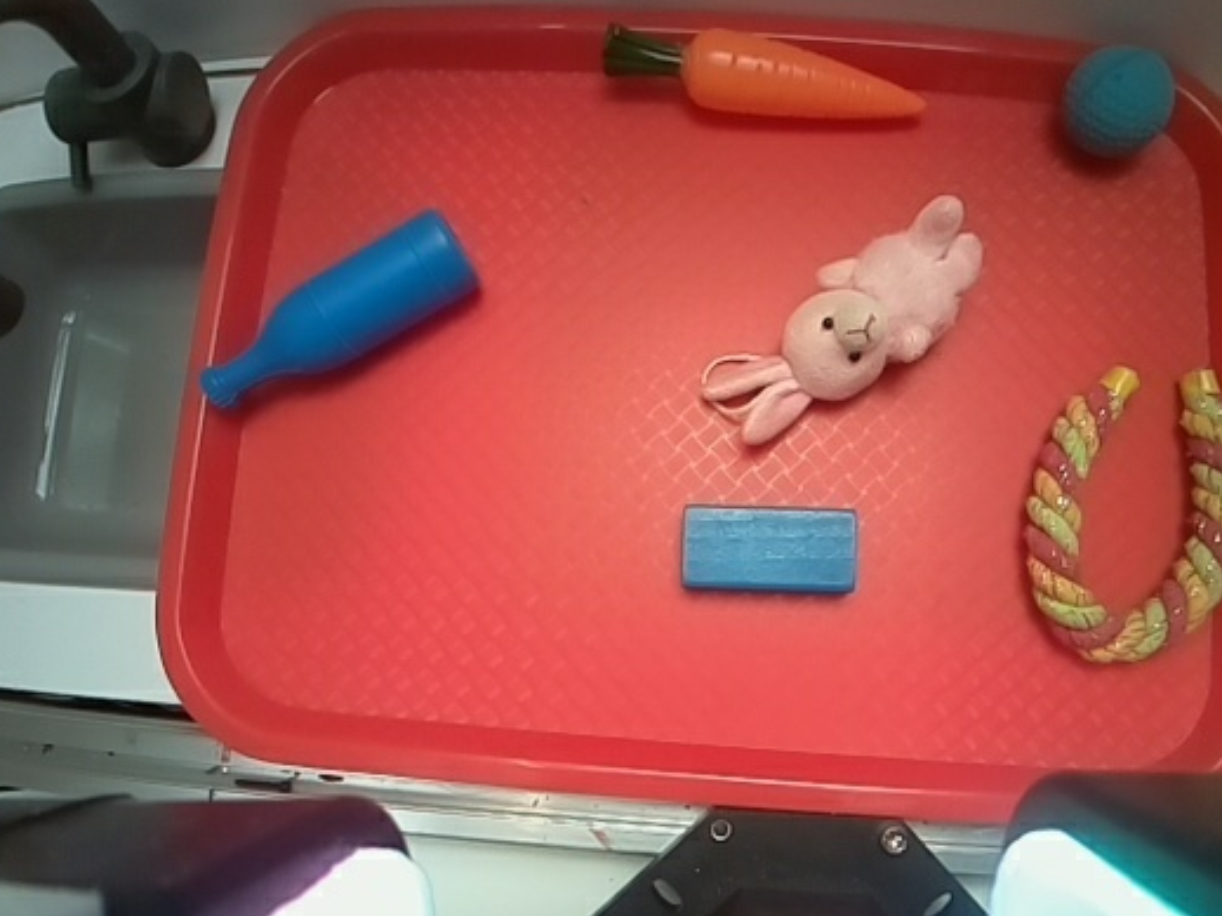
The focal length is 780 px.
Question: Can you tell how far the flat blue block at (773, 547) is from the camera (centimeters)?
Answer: 28.4 cm

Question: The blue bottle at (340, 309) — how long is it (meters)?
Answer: 0.114 m

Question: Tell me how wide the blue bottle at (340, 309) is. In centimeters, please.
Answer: 3.1 cm

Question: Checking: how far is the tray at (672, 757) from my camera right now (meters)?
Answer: 0.286 m

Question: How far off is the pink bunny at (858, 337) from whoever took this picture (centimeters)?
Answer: 26.3 cm

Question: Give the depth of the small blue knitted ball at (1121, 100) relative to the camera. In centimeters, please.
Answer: 27.7 cm

